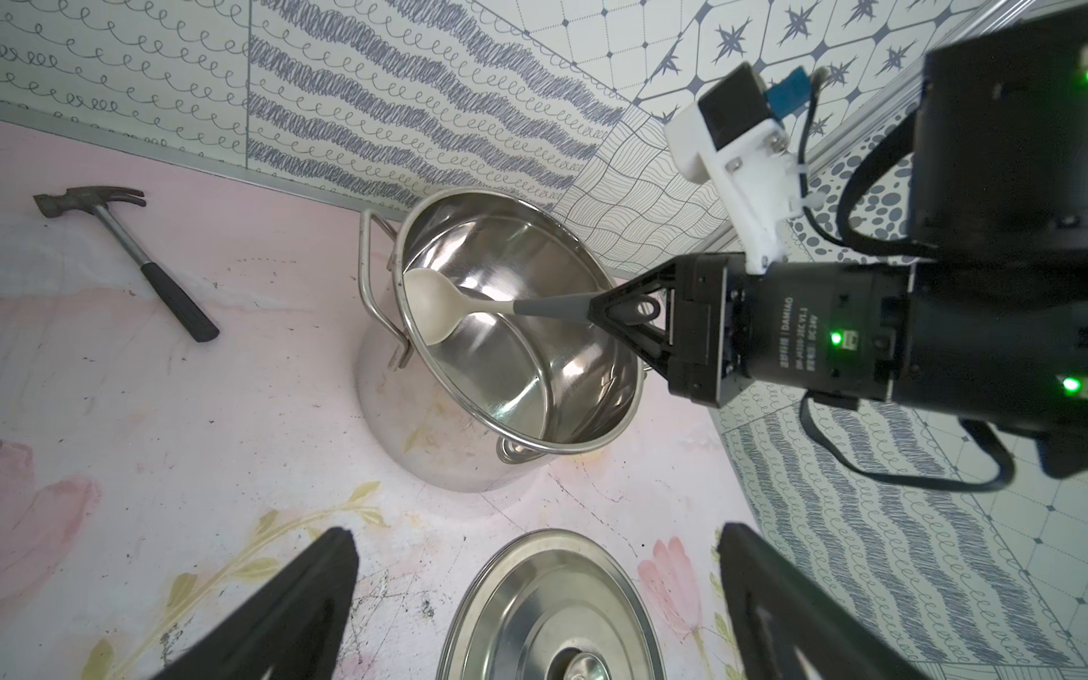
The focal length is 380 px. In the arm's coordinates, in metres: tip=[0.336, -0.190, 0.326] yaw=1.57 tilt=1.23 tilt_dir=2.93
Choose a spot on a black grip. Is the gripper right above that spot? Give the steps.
Black grip: pixel (179, 303)
Going straight down, the gripper lands at: (335, 634)
Gap right in the image ~ -0.200 m
Gap up in the image ~ 0.212 m
Image right, in the arm's axes = (cos(yaw), sin(yaw)) = (cos(1.57), sin(1.57)) = (0.001, 1.000)
Image up, in the arm's axes = (-sin(yaw), cos(yaw)) = (-1.000, 0.001)
Move = gap right * image right + gap up * image up = -0.200 * (0.001, 1.000) + 0.212 * (-1.000, 0.001) = (-0.212, -0.200) m
New position = tip + move = (0.336, -0.190) + (-0.212, -0.200) = (0.124, -0.390) m
Distance to move = sqrt((-0.212)**2 + (-0.200)**2) = 0.291 m
Lined up (within 0.02 m)? 0.291 >= 0.02, so no
